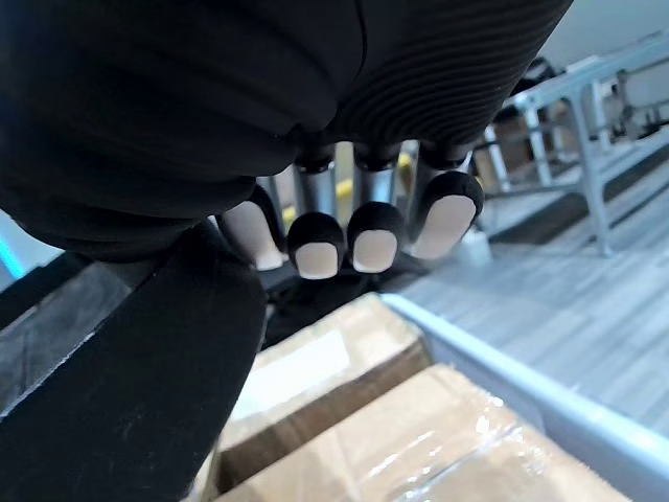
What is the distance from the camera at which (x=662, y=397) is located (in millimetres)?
595

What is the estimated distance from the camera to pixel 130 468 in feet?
0.285

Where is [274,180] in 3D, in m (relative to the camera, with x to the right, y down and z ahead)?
(-0.017, -0.027, 0.102)

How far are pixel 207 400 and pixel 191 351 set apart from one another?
1.7cm

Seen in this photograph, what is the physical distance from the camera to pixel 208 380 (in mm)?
99

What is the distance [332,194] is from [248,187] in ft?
0.156

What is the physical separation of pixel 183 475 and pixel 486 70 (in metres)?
0.131

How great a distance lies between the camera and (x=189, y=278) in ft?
0.317

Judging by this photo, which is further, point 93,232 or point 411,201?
point 411,201

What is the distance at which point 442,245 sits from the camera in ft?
0.352

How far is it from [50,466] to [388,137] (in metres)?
0.120

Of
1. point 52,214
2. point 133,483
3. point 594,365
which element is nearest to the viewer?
point 52,214

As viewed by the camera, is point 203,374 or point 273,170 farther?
point 203,374

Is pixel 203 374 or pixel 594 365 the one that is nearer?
pixel 203 374

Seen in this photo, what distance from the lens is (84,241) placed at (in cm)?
7.0

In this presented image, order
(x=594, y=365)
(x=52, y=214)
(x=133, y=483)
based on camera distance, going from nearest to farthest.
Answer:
(x=52, y=214) → (x=133, y=483) → (x=594, y=365)

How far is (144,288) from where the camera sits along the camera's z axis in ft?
0.291

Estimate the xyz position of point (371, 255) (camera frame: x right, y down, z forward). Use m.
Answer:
(0.016, -0.003, 0.111)

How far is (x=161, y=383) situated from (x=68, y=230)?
0.165ft

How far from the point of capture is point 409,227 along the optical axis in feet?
0.359

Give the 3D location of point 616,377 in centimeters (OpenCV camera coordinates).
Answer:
(63.4, 24.4, 67.8)

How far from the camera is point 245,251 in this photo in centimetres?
10.6
